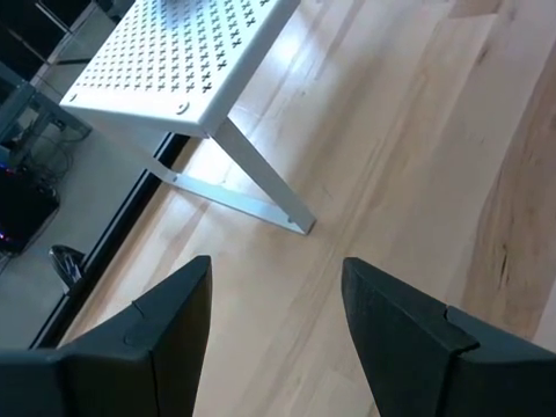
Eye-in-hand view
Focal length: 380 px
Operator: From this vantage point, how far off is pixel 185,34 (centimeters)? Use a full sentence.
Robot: In this image, the depth of pixel 185,34 is roughly 25.6 cm.
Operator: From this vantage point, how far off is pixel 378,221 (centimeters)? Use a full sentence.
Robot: In this image, the depth of pixel 378,221 is roughly 27.0 cm.
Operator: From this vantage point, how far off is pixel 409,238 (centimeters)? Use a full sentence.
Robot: In this image, the depth of pixel 409,238 is roughly 25.3 cm.
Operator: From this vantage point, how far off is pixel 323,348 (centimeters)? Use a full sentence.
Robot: In this image, the depth of pixel 323,348 is roughly 24.4 cm.
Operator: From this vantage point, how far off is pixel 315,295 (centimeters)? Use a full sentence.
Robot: In this image, the depth of pixel 315,295 is roughly 26.5 cm.
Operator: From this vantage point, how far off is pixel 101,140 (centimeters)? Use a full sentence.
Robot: In this image, the depth of pixel 101,140 is roughly 266.9 cm.
